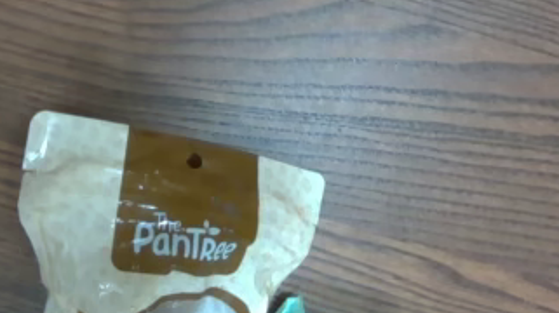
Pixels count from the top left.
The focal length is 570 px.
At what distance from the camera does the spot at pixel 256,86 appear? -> 30.4cm.
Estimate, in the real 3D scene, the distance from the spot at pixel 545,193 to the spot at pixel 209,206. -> 19.5cm.
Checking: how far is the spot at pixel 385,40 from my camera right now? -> 31.5cm.
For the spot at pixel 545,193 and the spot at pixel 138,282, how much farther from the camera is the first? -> 9.0cm.
